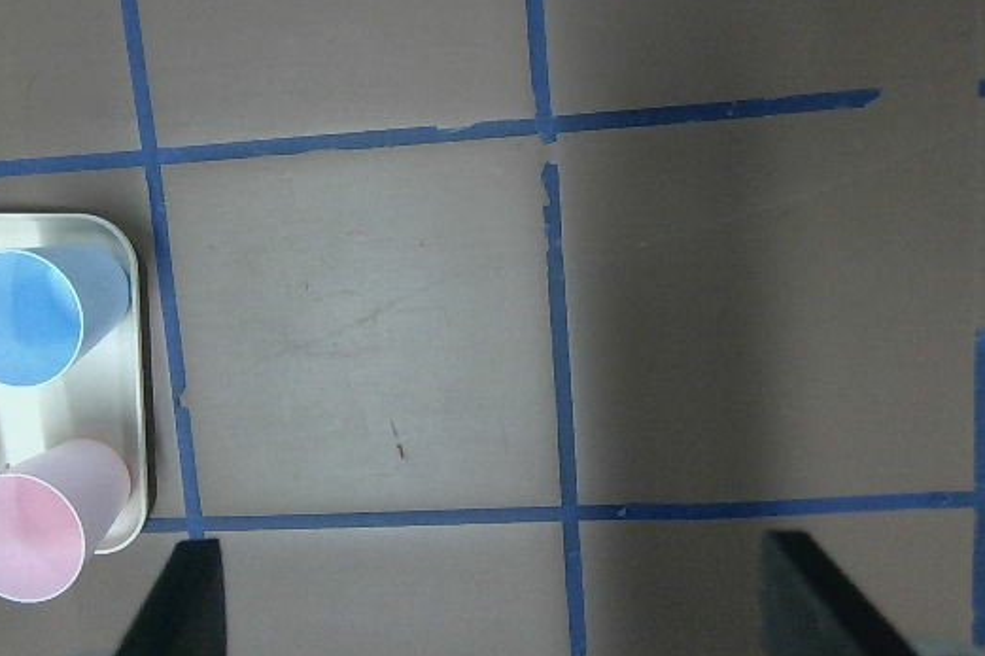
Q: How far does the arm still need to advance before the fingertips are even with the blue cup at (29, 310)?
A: 36.2 cm
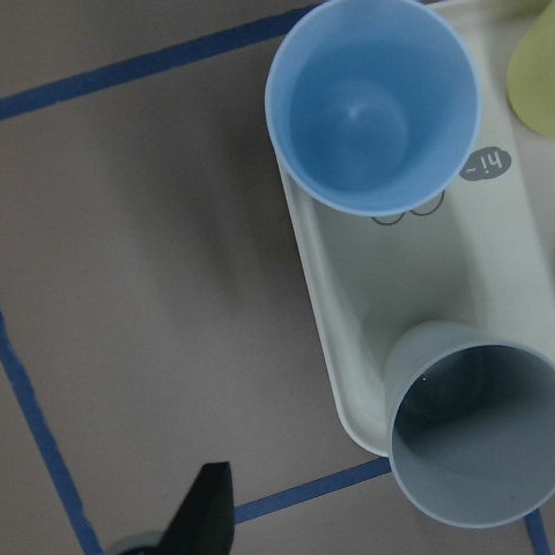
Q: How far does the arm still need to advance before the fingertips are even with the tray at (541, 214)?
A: 13.5 cm
